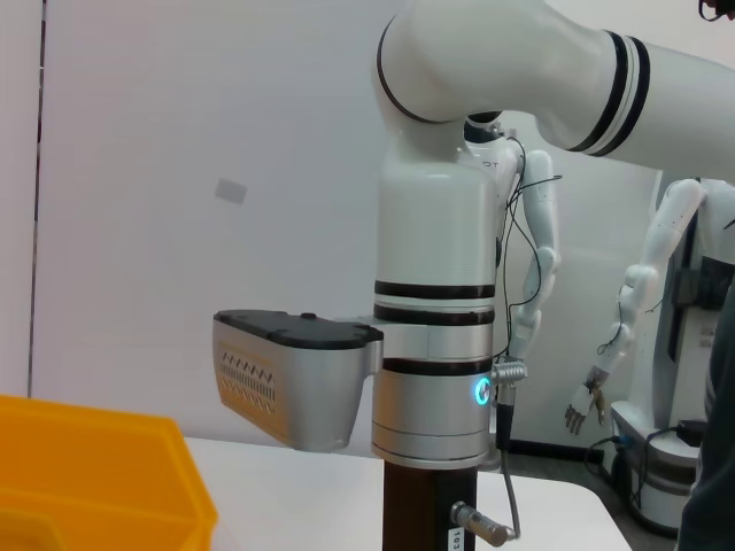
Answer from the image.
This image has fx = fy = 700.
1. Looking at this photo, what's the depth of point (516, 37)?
It's roughly 0.34 m from the lens.
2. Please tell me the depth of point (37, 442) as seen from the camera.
The camera is 0.45 m from point (37, 442).
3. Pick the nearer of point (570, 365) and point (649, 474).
Closer: point (649, 474)
